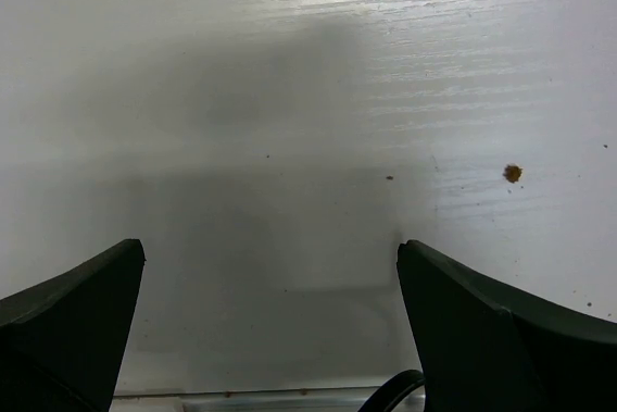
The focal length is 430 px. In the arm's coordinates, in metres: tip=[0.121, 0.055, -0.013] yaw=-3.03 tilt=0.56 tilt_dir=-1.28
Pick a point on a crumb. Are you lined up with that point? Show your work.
Crumb: at (512, 173)
Going straight down, the gripper lands at: (271, 236)
Error right in the picture ≈ 0.080 m
Error up in the picture ≈ 0.026 m
Picture right, in the arm's axes = (cos(yaw), sin(yaw)) = (cos(-3.03), sin(-3.03)) = (-0.994, -0.111)
Picture up, in the arm's axes = (-sin(yaw), cos(yaw)) = (0.111, -0.994)
Move = error right × picture right + error up × picture up = 0.080 × (-0.994, -0.111) + 0.026 × (0.111, -0.994) = (-0.077, -0.035) m
New position = tip + move = (0.121, 0.055) + (-0.077, -0.035) = (0.044, 0.020) m
Distance to move = √((-0.077)² + (-0.035)²) = 0.085 m
Lined up (within 0.02 m)? 0.085 ≥ 0.02, so no
